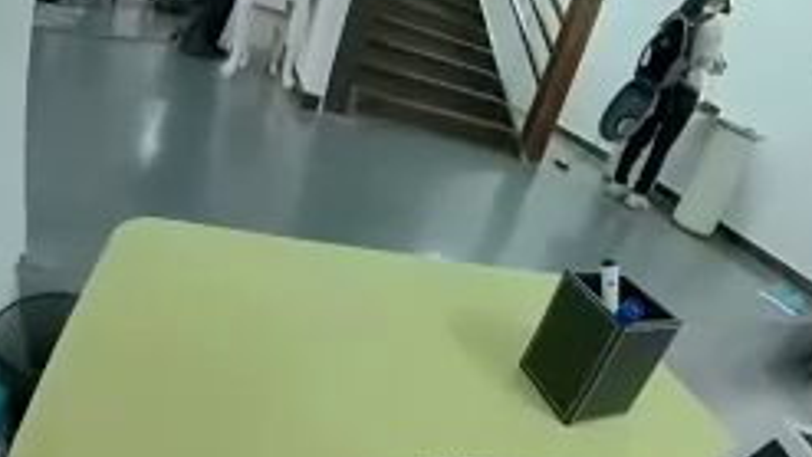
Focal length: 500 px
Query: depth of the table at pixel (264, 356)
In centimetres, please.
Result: 38.4
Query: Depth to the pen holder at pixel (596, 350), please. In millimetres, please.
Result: 407
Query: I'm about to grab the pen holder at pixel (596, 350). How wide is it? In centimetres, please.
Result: 11.2
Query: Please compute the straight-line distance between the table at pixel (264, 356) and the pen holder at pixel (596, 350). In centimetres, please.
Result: 27.6
